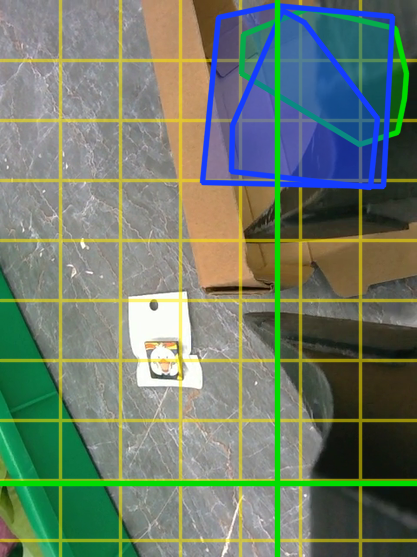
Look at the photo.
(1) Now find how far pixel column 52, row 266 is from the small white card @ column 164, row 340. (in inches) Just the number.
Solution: 5.1
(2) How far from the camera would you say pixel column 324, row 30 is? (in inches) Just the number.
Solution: 1.3
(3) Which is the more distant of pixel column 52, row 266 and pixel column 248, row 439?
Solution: pixel column 52, row 266
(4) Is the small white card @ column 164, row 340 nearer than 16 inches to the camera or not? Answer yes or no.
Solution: Yes.
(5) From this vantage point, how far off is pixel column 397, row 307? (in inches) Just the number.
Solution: 6.7
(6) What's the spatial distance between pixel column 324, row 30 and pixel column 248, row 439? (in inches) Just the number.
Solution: 8.6
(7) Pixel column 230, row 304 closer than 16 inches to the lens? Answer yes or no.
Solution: Yes.
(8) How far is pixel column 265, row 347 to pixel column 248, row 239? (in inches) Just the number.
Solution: 3.4
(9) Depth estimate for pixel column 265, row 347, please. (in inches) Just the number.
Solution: 8.0
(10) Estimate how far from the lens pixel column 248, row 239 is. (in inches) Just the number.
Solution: 5.6
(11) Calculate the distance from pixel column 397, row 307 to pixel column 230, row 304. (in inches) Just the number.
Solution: 3.6
